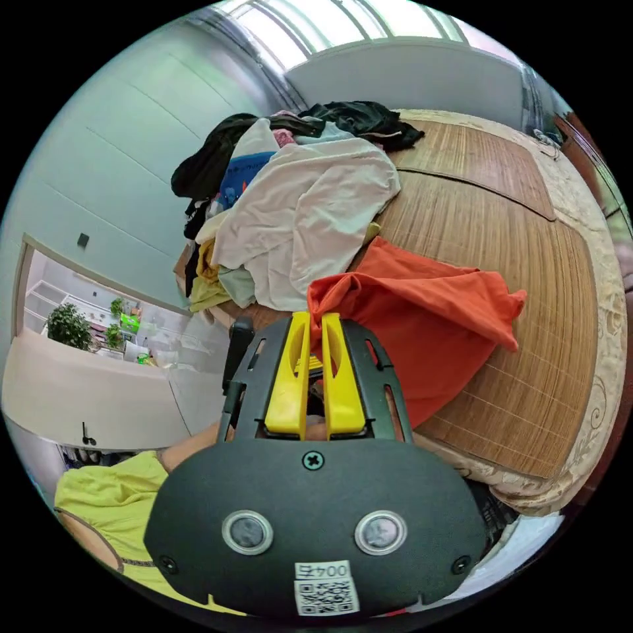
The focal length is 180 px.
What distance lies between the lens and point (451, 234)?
395 millimetres

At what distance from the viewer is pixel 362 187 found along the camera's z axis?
0.47 metres

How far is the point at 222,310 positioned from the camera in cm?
69.4

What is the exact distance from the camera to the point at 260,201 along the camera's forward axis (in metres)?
0.43

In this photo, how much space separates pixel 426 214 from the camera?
440 mm

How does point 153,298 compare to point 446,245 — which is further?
point 153,298

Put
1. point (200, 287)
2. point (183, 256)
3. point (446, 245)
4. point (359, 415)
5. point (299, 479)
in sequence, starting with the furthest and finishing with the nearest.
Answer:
point (183, 256) > point (200, 287) > point (446, 245) > point (359, 415) > point (299, 479)

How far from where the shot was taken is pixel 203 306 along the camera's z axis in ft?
2.41

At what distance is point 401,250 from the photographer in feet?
1.44

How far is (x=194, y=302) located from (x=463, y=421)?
1.03 meters

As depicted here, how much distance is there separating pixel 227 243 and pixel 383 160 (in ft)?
1.92

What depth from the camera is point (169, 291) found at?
1.64 metres

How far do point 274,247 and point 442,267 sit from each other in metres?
0.46

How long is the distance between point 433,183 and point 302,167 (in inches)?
17.33

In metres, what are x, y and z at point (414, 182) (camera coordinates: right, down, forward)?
(0.337, -0.484, 0.483)

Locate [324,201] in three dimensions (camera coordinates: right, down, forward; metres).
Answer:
(0.017, -0.340, 0.462)

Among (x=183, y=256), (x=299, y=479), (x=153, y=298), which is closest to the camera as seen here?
(x=299, y=479)

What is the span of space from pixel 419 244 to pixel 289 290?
395 millimetres

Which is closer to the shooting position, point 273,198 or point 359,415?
point 359,415

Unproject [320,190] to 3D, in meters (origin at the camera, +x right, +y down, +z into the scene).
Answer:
(0.008, -0.367, 0.446)

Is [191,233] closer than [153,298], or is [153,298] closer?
[191,233]

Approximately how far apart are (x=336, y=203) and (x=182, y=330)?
101.42 inches

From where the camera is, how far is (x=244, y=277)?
58.1 cm
